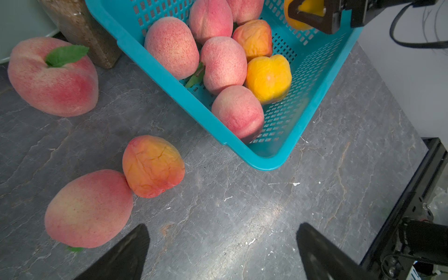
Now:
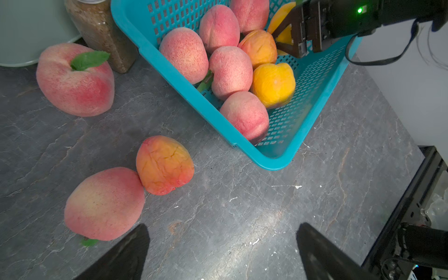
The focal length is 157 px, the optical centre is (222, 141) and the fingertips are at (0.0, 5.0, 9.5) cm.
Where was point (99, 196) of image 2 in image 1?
[80, 203]
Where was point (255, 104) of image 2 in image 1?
[248, 99]
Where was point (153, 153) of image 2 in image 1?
[139, 155]
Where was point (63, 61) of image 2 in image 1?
[37, 57]
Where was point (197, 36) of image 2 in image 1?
[184, 26]
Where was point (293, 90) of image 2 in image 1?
[289, 84]
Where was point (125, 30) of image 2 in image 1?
[101, 21]
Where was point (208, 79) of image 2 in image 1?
[199, 73]
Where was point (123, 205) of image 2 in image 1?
[107, 211]
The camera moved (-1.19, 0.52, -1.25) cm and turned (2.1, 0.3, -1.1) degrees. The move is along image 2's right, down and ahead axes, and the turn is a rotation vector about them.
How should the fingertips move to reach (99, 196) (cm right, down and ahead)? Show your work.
In image 1: (80, 203)
Lens distortion: small
Without the rotation = (80, 203) rotated by (-2.1, -0.3, 1.1) degrees = (75, 207)
Disparity in x = 75 − 99 = -24 px
Pixels from centre = 75 − 222 = -147 px
Depth = (focal length × move right − pixels from centre × move ahead) ÷ disparity = (157 × (-1.19) − (-147) × (-1.25)) ÷ (-24) = (-186.83 − 183.75) ÷ (-24) = -370.58 ÷ (-24) = 15.4 cm
Right of the camera ≈ -12.1 cm
Down from the camera ≈ 5.1 cm
Offset = (right, down, depth) − fingertips = (-12.1, 5.1, 15.4) − (0.0, 5.0, 9.5) = (-12.1, 0.1, 5.9) cm
Would closing now pinch that exact spot? no
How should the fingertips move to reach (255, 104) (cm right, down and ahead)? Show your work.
In image 1: (248, 99)
Lens distortion: small
Without the rotation = (248, 99) rotated by (-2.1, -0.3, 1.1) degrees = (248, 106)
Disparity in x = 248 − 255 = -7 px, too small to triangulate
Depth by eye ≈ 21.8 cm
Right of the camera ≈ 4.6 cm
Down from the camera ≈ -4.8 cm
Offset = (right, down, depth) − fingertips = (4.6, -4.8, 21.8) − (0.0, 5.0, 9.5) = (4.6, -9.8, 12.3) cm
Would closing now pinch that exact spot? no
